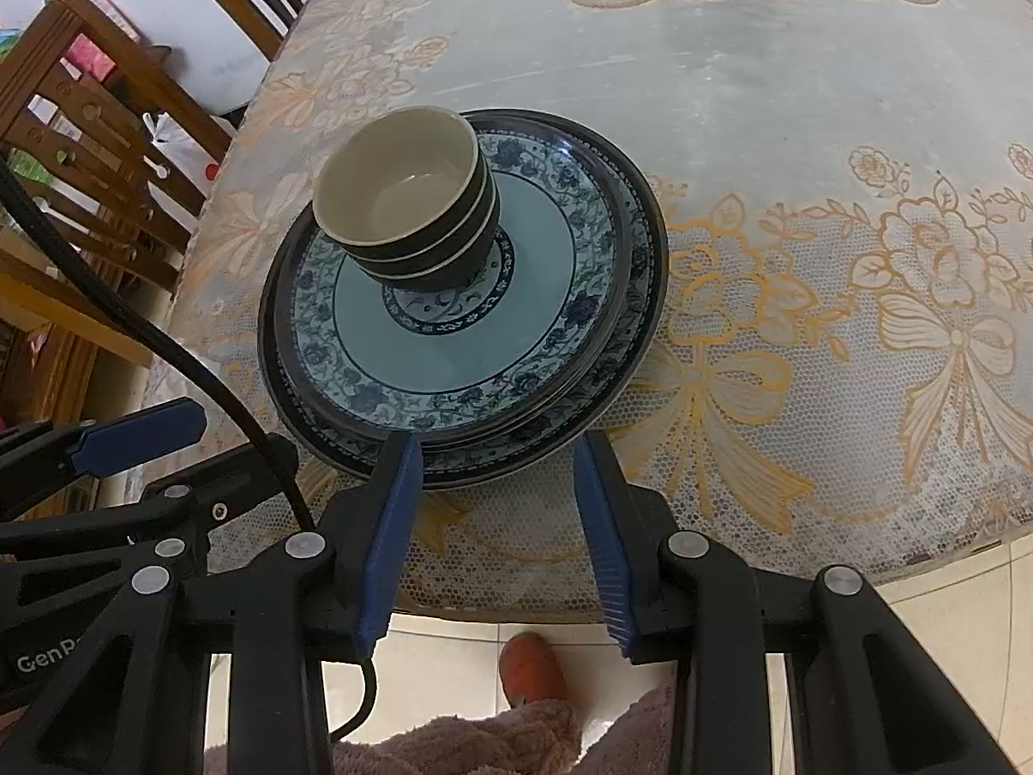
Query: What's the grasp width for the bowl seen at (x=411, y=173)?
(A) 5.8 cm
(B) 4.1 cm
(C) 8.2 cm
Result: (A)
